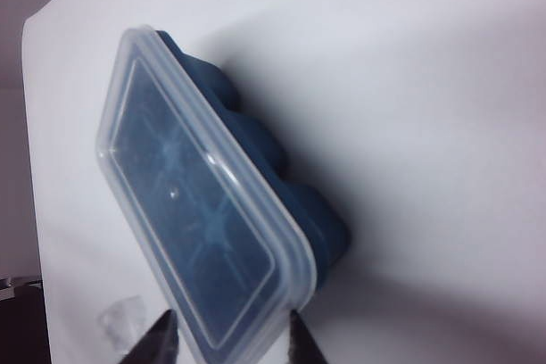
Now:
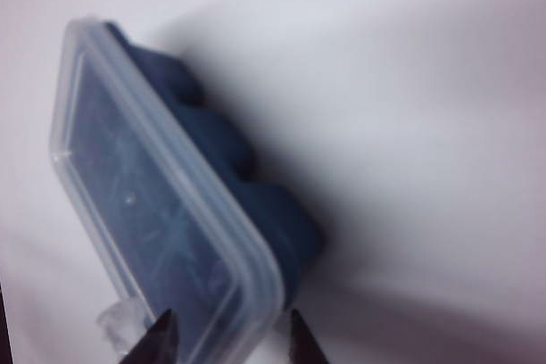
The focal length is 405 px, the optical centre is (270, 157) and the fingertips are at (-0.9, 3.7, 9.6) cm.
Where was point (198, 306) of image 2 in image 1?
[234, 290]
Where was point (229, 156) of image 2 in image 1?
[268, 157]
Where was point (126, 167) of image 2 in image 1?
[170, 163]
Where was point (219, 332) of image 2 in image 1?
[256, 312]
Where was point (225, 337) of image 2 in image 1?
[261, 316]
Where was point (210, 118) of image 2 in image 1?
[250, 122]
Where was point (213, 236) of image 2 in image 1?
[253, 226]
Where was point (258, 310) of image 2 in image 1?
[293, 291]
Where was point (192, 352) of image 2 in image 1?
[226, 333]
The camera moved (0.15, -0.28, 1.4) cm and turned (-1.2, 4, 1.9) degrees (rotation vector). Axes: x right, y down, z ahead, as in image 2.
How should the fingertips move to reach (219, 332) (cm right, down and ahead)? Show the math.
In image 1: (256, 312)
Lens distortion: small
Corrected for the turn = (256, 312) rotated by (1.2, -4, -1.9) degrees = (233, 304)
Parallax in y = 304 - 332 = -28 px
Pixels from centre = 304 - 157 = 147 px
Depth = (focal length · move down - pixels from centre · move ahead) / parallax = (405 · (-0.28) - 147 · 1.4) / (-28) = (-113.4 - 205.8) / (-28) = -319.2 / (-28) = 11.4 cm
Right of the camera = (x - centre x) · depth / focal length = (219 - 270) · 11.4 / 405 = -1.4 cm
Down from the camera = (y - centre y) · depth / focal length = (332 - 157) · 11.4 / 405 = 4.9 cm
Offset = (right, down, depth) - fingertips = (-1.4, 4.9, 11.4) - (-0.9, 3.7, 9.6) = (-0.5, 1.2, 1.8) cm
Would closing now pinch that exact spot? no
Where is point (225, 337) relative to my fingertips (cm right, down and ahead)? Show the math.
In image 1: (261, 316)
Lens distortion: small
Corrected for the turn = (261, 316) rotated by (1.2, -4, -1.9) degrees = (238, 308)
Parallax in y = 308 - 337 = -29 px
Pixels from centre = 308 - 157 = 151 px
Depth = (focal length · move down - pixels from centre · move ahead) / parallax = (405 · (-0.28) - 151 · 1.4) / (-29) = (-113.4 - 211.4) / (-29) = -324.8 / (-29) = 11.2 cm
Right of the camera = (x - centre x) · depth / focal length = (225 - 270) · 11.2 / 405 = -1.2 cm
Down from the camera = (y - centre y) · depth / focal length = (337 - 157) · 11.2 / 405 = 5.0 cm
Offset = (right, down, depth) - fingertips = (-1.2, 5.0, 11.2) - (-0.9, 3.7, 9.6) = (-0.3, 1.3, 1.6) cm
Would closing now pinch that exact spot? no
